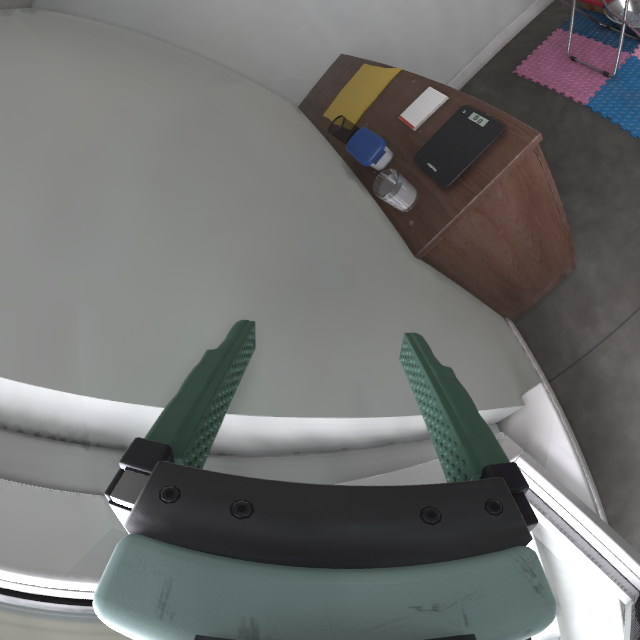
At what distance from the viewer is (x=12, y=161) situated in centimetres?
14.5

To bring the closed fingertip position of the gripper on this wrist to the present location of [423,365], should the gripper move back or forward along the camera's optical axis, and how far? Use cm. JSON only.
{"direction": "back", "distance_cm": 3.8}

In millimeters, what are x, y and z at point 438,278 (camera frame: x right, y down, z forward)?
(289, -101, 709)

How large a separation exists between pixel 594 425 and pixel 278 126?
149.6 cm

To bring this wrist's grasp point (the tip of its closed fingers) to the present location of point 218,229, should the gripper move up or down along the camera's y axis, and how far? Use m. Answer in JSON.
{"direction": "up", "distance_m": 0.098}

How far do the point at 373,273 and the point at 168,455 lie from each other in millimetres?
407

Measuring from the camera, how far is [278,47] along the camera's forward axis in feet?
3.925

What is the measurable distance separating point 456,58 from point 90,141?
7.262 feet

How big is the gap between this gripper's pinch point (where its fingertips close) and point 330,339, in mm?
108

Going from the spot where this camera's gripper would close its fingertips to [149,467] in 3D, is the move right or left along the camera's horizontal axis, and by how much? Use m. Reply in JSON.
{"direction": "left", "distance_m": 0.047}

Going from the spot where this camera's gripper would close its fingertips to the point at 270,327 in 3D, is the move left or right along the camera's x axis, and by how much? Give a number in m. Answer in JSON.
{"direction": "left", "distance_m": 0.043}

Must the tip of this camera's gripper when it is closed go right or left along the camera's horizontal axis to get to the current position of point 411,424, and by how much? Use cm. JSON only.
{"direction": "right", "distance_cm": 9.5}

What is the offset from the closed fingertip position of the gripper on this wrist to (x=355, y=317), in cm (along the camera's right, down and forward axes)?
(3.3, -1.4, 16.1)

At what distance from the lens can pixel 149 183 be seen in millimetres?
250

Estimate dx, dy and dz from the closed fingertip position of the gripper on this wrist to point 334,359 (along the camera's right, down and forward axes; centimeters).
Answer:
(0.7, 2.3, 9.3)

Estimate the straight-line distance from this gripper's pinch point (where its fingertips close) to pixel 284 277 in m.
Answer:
0.140

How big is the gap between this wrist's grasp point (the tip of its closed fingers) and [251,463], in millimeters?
149

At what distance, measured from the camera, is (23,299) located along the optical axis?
4.56 inches

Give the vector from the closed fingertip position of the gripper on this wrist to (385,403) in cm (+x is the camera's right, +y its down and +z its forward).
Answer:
(5.4, 6.4, 9.9)

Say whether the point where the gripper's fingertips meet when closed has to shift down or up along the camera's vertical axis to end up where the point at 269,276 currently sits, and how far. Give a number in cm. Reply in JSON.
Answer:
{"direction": "up", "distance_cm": 5.1}
